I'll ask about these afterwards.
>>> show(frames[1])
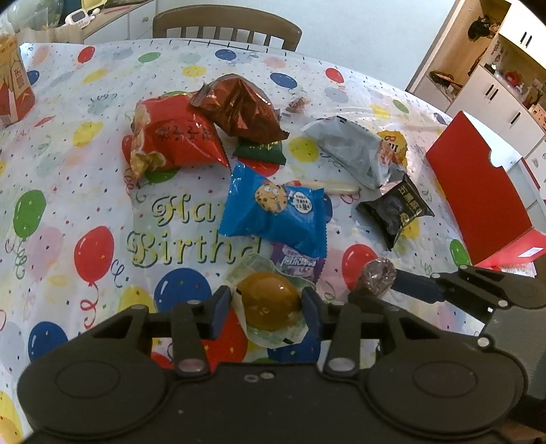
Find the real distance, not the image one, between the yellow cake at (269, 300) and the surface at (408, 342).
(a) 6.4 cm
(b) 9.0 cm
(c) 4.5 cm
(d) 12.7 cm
(b)
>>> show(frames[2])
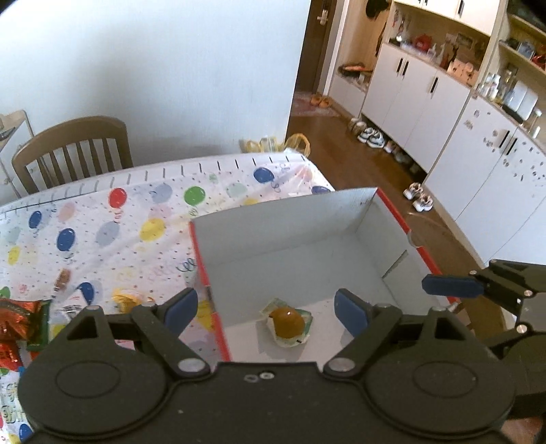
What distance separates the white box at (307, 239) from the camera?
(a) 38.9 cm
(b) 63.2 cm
(a)
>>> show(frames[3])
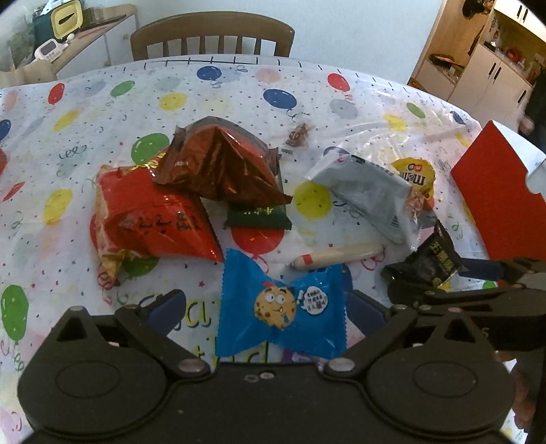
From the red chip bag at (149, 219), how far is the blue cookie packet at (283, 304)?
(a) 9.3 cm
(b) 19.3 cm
(a)
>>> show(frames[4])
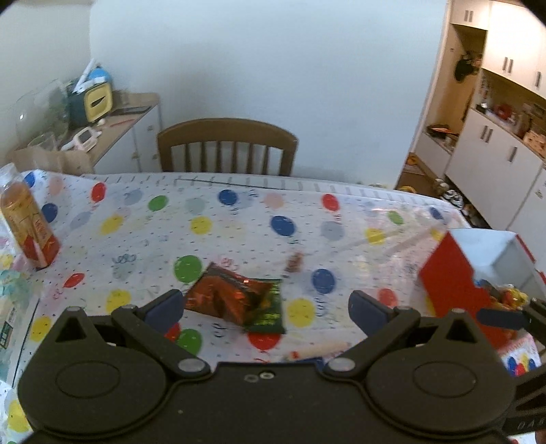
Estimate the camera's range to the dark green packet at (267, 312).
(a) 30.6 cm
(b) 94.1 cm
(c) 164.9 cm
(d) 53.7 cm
(a)
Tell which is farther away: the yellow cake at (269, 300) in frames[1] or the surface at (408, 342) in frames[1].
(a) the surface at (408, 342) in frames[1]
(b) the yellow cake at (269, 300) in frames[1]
(b)
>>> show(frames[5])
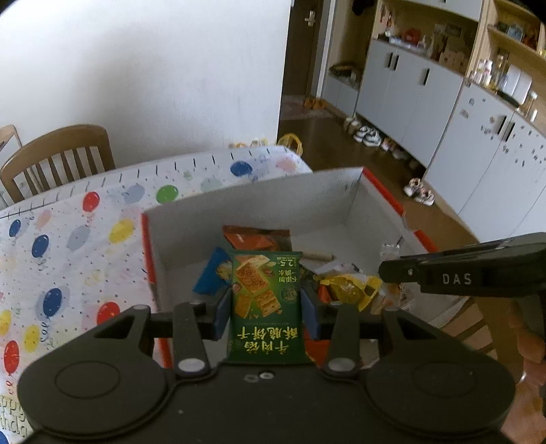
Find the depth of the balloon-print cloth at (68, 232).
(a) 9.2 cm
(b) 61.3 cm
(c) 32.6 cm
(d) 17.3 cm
(c)
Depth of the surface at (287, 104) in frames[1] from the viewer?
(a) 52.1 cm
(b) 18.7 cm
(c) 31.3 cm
(c)
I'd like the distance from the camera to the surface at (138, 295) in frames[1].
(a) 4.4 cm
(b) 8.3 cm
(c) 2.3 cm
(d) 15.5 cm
(d)
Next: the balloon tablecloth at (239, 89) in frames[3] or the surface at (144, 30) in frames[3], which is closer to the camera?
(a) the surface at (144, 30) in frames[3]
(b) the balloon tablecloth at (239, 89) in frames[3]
(b)
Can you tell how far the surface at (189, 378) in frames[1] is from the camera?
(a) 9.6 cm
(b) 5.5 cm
(b)
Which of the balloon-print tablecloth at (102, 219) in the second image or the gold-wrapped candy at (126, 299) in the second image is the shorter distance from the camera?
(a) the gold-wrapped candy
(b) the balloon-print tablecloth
(a)
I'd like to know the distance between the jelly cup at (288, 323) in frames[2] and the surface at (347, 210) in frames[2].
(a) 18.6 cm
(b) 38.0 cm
(a)
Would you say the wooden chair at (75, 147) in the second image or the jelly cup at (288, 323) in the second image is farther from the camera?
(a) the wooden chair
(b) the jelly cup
(a)
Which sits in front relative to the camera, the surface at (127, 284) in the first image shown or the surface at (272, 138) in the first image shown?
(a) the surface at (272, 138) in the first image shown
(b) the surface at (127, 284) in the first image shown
(b)
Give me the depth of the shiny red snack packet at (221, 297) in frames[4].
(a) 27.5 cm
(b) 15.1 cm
(a)
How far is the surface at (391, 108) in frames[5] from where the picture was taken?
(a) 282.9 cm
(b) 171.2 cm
(b)
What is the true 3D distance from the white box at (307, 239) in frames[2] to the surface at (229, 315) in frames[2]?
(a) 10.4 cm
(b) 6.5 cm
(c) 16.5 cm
(c)
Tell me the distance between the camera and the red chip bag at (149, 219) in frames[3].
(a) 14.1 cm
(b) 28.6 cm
(a)
